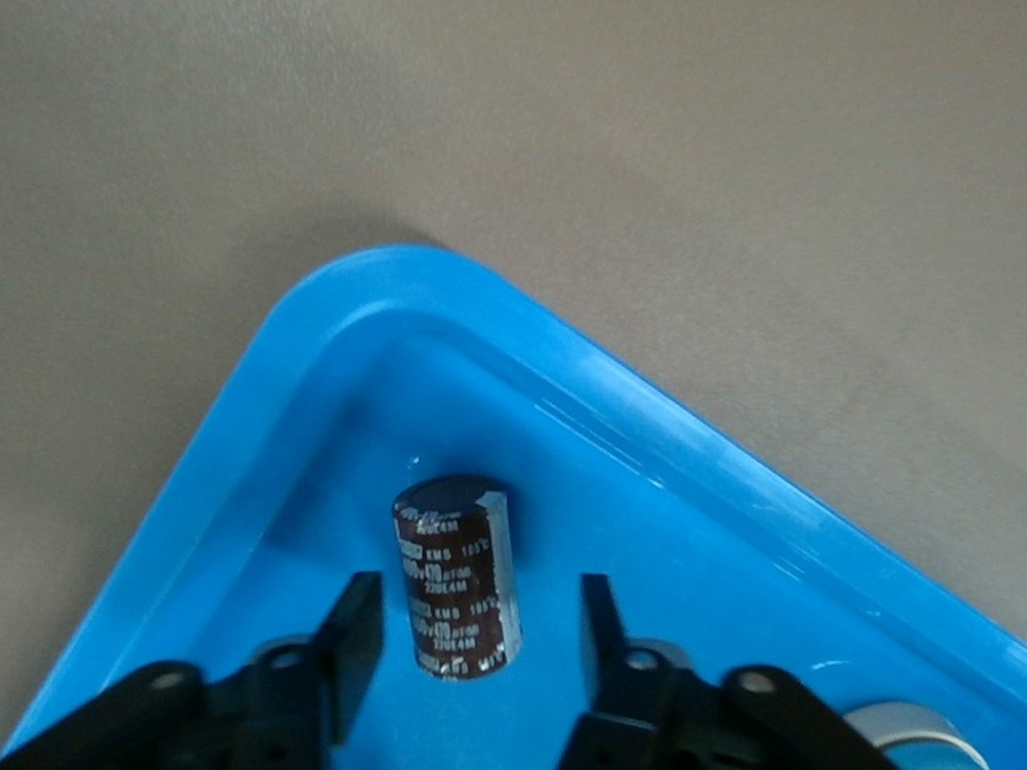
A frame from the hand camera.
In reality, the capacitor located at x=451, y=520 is 2.6 cm wide.
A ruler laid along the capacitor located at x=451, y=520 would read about 5.0 cm.
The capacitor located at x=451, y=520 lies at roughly 14.3 cm from the camera.
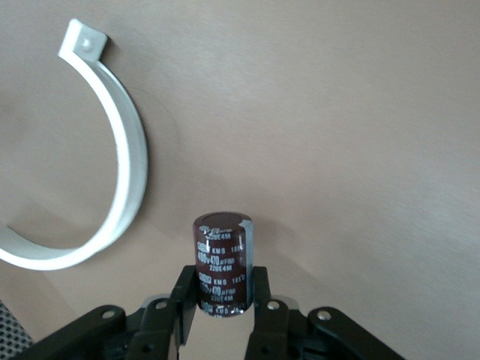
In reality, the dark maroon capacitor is 2.8 cm wide.
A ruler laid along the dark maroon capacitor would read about 5.2 cm.
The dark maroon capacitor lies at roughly 13.5 cm from the camera.
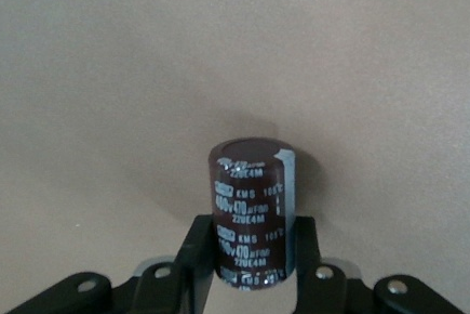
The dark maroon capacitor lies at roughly 13.4 cm from the camera.
